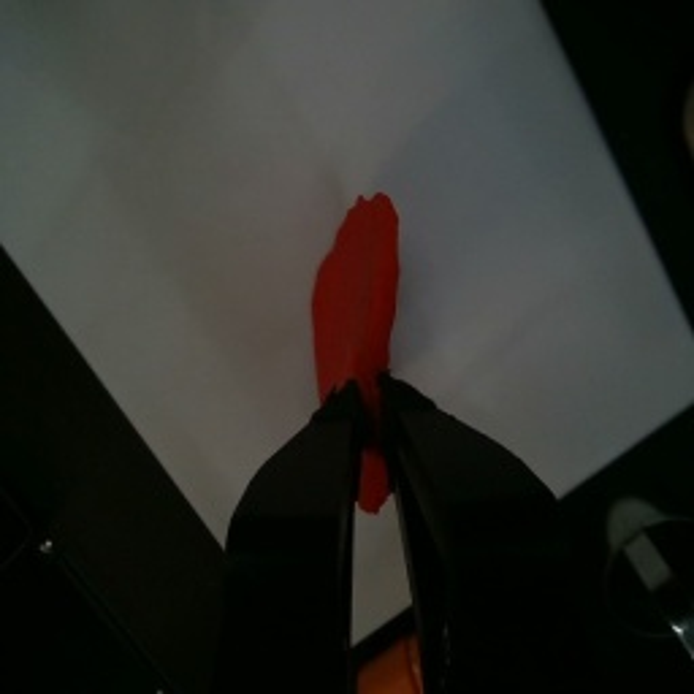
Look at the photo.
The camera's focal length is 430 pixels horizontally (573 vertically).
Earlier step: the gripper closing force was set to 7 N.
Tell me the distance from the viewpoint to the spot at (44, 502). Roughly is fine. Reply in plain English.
Its depth is about 28 cm.
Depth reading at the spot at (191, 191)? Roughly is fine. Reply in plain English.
Roughly 22 cm.
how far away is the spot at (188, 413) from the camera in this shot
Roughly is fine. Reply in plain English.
25 cm or so.
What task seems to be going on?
The gripper seems to be picking up or placing a soft-looking, irregular object over a pale sheet.
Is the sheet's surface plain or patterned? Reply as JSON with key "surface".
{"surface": "plain"}
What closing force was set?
The closing force was set to 7 N.
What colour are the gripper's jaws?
The gripper's jaws are black.
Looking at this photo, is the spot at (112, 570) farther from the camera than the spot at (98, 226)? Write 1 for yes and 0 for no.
1
